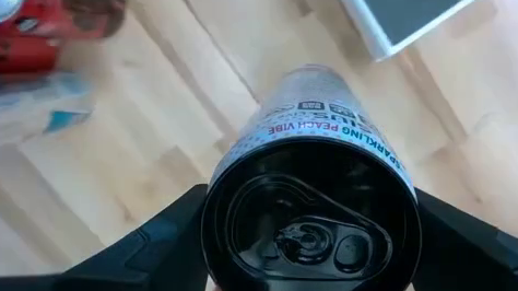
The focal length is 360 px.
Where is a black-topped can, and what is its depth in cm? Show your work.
Pixel: (312, 223)
Edges: (214, 278), (393, 151)
Size in the image = sqrt((393 - 214)**2 + (278 - 151)**2) = 219 px
Actual size ~ 5.7 cm
Distance from the camera = focal length * actual size / size in the image = 360 * 5.7 / 219 = 9.4 cm
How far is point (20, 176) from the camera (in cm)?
35.8
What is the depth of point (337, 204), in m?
0.091
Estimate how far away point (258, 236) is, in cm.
9.4
